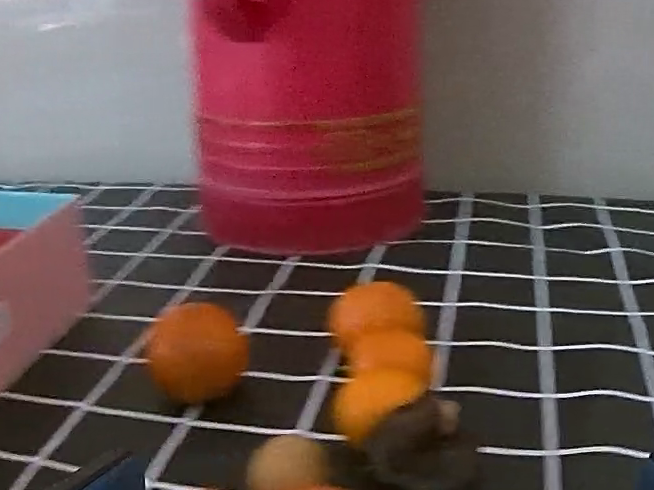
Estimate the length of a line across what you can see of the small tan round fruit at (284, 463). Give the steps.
True size ~ 2.5 cm
Edge pixels: (246, 475), (325, 452)
Apparent size = sqrt((325 - 246)**2 + (475 - 452)**2) = 82 px
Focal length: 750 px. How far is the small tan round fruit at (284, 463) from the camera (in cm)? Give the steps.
Depth = focal length * true size / apparent size = 750 * 2.5 / 82 = 22.9 cm
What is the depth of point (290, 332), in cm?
33.7
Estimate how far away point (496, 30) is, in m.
0.50
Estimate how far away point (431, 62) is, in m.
0.51
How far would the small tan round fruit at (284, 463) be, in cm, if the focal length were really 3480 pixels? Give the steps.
Depth = focal length * true size / apparent size = 3480 * 2.5 / 82 = 106.1 cm
